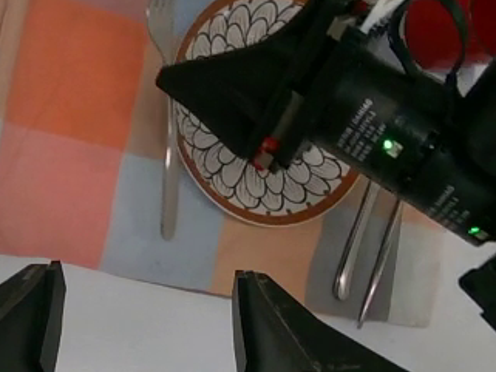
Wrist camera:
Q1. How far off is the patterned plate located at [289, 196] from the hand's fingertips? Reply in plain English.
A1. Measured at the fingertips, my distance to the patterned plate is 16.2in.

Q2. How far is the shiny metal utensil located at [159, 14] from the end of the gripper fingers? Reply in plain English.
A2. The distance separating the shiny metal utensil located at [159, 14] from the fingertips is 15.4in.

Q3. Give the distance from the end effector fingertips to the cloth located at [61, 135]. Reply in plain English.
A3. The gap between the jaw tips and the cloth is about 13.3in.

